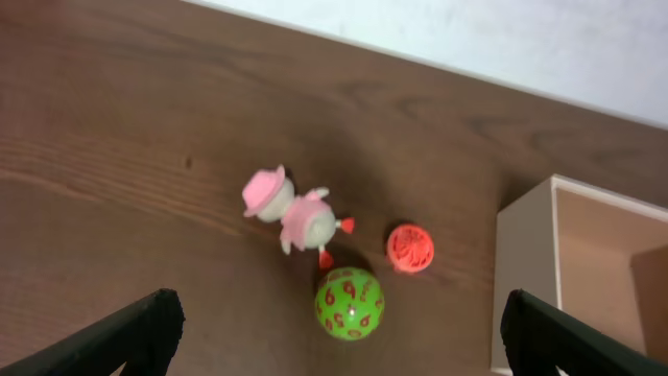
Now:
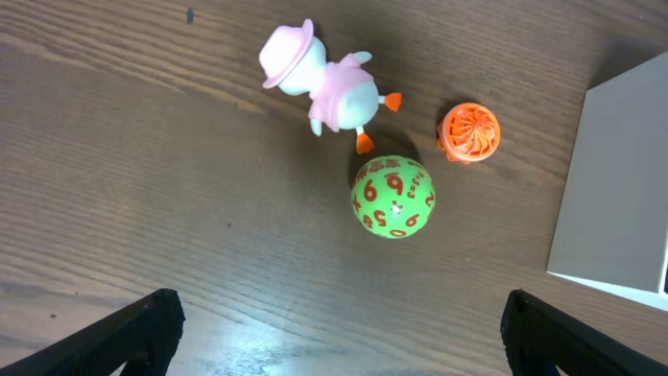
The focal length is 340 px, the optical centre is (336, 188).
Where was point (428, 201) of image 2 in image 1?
[377, 303]
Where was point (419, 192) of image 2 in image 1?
[369, 296]
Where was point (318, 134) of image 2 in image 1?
[288, 253]
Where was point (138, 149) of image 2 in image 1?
[131, 268]
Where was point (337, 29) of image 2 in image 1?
[303, 172]
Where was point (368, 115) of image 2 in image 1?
[328, 236]
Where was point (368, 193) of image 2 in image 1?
[328, 299]
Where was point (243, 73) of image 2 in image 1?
[228, 205]
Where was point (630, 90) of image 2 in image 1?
[521, 213]
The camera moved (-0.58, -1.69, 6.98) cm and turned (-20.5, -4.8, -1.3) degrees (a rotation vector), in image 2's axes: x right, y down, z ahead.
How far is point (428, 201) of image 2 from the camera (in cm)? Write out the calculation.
Same point in image 1: (377, 303)
Lens distortion: small
With the camera's turn undone = (377, 303) rotated by (20.5, 4.8, 1.3) degrees = (402, 179)
Shift in x = 402 - 428 = -26 px
Pixels from centre = 402 - 336 = 66 px
Depth = (focal length * move right - pixels from centre * move ahead) / shift = (340 * (-0.58) - 66 * 6.98) / (-26) = (-197.2 - 460.68) / (-26) = -657.88 / (-26) = 25.3 cm
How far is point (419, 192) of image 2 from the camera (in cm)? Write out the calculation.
Same point in image 1: (369, 296)
Lens distortion: small
With the camera's turn undone = (369, 296) rotated by (20.5, 4.8, 1.3) degrees = (395, 172)
Shift in x = 395 - 419 = -24 px
Pixels from centre = 395 - 336 = 59 px
Depth = (focal length * move right - pixels from centre * move ahead) / shift = (340 * (-0.58) - 59 * 6.98) / (-24) = (-197.2 - 411.82) / (-24) = -609.02 / (-24) = 25.4 cm
